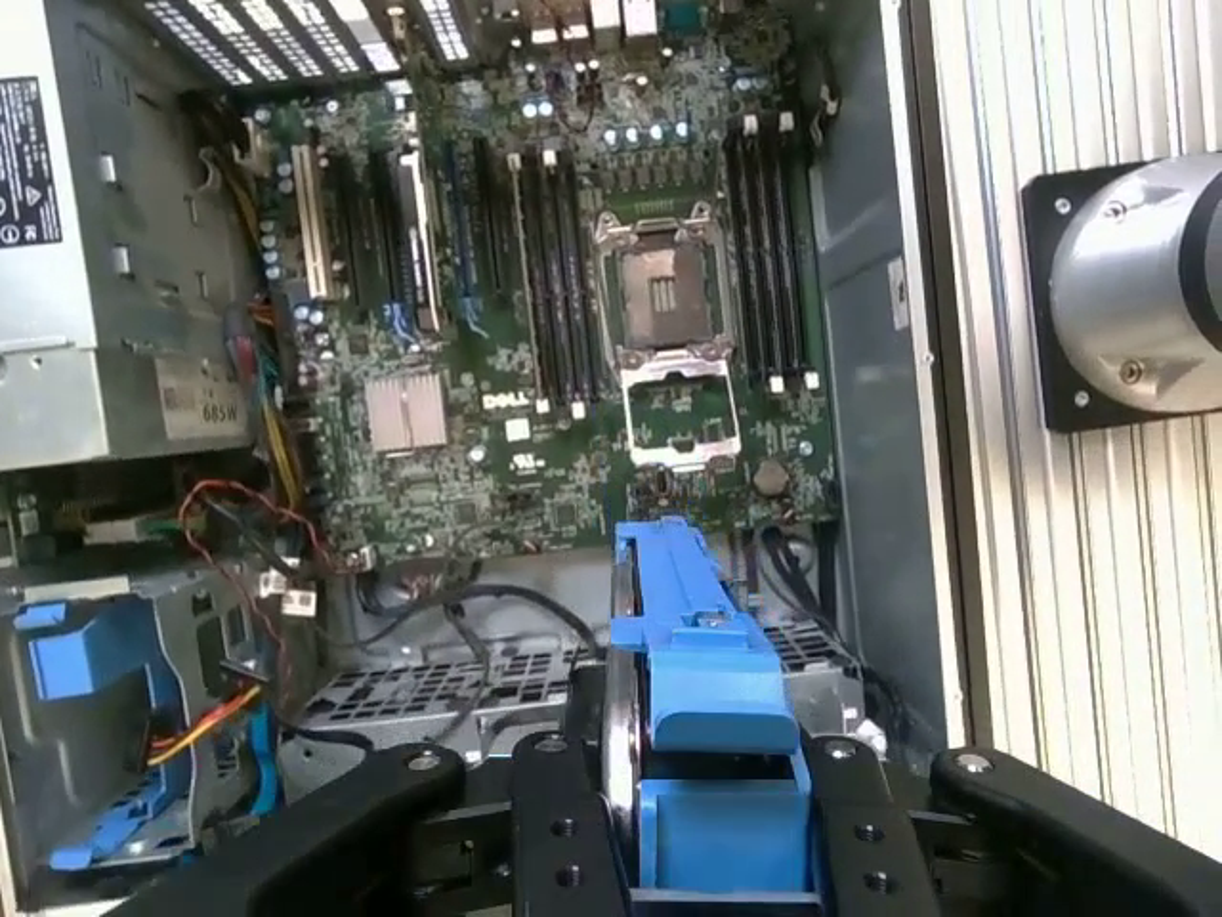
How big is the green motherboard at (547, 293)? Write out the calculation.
Physical size: about 31.6 cm
Endpoints: (288, 326), (814, 261)
Apparent size = sqrt((814 - 288)^2 + (326 - 261)^2) = 530 px
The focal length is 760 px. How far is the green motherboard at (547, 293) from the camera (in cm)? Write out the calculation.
Distance from the camera = focal length * physical size / apparent size = 760 * 31.6 / 530 = 45.3 cm
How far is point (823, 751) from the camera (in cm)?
11.0
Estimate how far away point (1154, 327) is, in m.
0.412
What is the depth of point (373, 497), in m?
0.461
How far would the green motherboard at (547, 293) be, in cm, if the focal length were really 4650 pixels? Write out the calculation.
Distance from the camera = focal length * physical size / apparent size = 4650 * 31.6 / 530 = 277.2 cm
